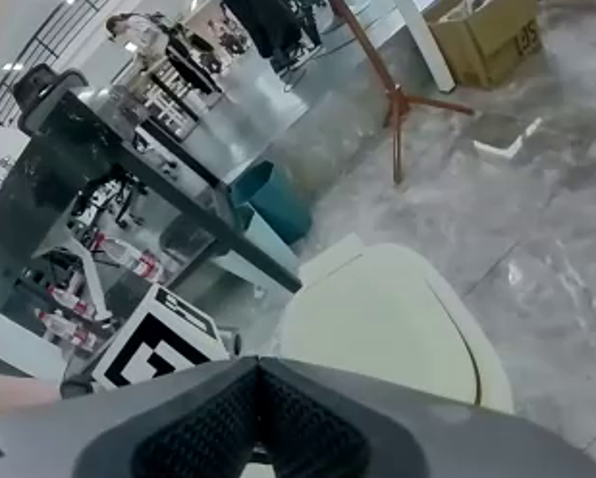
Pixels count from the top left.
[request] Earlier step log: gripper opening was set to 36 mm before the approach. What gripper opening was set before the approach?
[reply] 36 mm
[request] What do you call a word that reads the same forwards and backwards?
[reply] A palindrome
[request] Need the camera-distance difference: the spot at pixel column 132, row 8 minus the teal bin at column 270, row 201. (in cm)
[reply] 311.2 centimetres
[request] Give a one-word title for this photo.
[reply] Workspace
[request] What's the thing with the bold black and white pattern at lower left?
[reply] It's a white box-like block with a black square fiducial-style marker on it.
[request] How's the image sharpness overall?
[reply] Soft and a bit blurry
